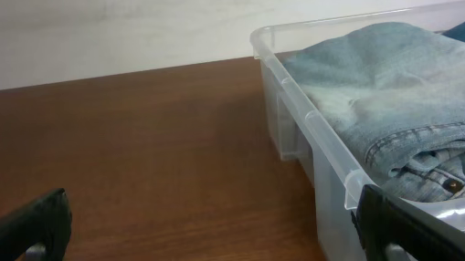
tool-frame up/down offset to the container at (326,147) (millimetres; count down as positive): 27
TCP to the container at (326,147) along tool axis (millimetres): 68
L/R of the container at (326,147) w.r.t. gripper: right
